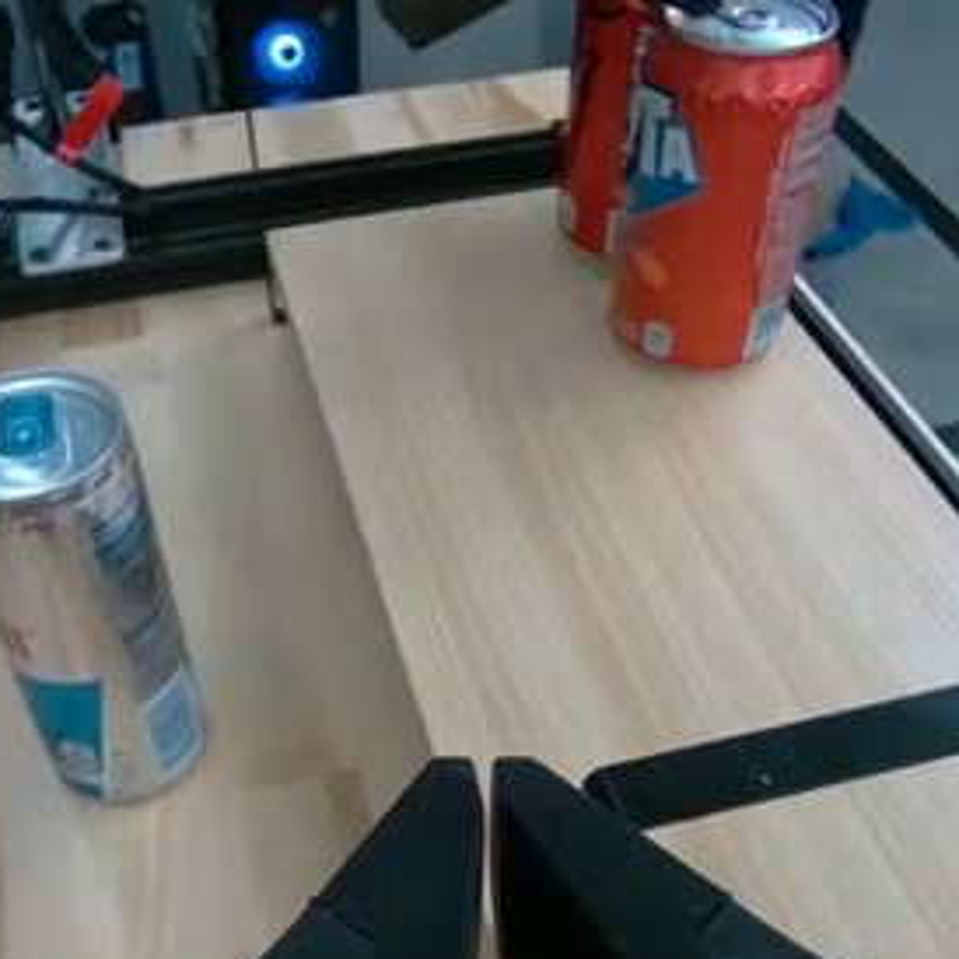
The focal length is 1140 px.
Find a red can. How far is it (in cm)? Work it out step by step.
Pixel: (740, 82)
Endpoints: (627, 154), (811, 197)
Apparent span = sqrt((811 - 627)^2 + (197 - 154)^2) = 189 px
Physical span ≈ 6.3 cm
Distance = focal length * physical span / apparent span = 1140 * 6.3 / 189 = 38.0 cm
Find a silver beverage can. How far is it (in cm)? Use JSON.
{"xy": [33, 453], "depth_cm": 28.2}
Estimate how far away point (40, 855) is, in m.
0.358
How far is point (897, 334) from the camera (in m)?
1.909
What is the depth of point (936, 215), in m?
2.162
